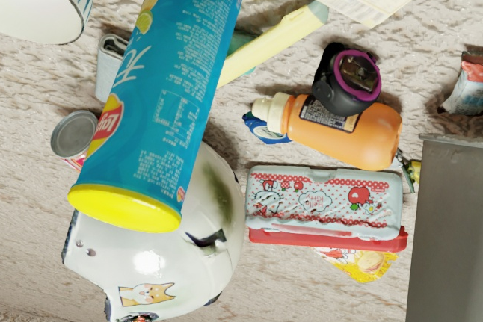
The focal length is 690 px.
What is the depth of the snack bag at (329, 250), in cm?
98.2
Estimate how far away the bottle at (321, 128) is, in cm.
67.7
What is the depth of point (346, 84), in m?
0.573
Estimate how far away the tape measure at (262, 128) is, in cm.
73.4
